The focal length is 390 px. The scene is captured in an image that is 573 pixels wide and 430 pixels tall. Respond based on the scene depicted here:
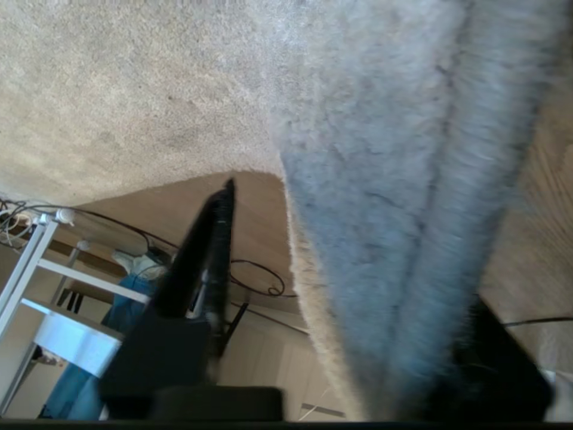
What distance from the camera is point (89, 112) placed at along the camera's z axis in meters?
0.40

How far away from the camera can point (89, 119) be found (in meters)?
0.42

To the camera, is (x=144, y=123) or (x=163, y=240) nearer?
(x=144, y=123)

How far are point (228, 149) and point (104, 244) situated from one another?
1317 mm

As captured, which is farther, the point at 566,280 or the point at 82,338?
the point at 82,338

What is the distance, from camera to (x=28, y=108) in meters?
0.44

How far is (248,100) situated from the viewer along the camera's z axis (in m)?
0.31

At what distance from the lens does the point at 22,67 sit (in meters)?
0.35

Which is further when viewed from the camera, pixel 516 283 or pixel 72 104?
pixel 516 283

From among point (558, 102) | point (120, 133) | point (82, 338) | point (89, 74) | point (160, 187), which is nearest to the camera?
point (558, 102)

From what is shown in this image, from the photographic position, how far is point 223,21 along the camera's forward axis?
233 mm

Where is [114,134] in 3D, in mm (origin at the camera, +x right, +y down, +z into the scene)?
(-197, -93, 437)

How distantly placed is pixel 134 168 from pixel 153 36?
295mm

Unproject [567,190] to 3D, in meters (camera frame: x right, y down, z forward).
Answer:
(0.208, -0.018, 0.295)

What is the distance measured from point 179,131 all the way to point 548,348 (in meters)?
0.82

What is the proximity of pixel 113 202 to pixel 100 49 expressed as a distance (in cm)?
53.4

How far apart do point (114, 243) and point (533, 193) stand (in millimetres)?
1342

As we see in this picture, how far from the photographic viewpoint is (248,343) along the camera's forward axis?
6.499ft

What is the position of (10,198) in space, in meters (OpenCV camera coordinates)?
(-0.807, -0.048, 1.089)

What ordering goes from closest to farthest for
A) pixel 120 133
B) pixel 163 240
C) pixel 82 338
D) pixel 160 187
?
pixel 120 133, pixel 160 187, pixel 163 240, pixel 82 338

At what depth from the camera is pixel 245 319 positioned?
6.299ft

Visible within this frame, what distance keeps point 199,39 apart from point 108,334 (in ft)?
3.46

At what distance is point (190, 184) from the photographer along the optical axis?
54.6 cm
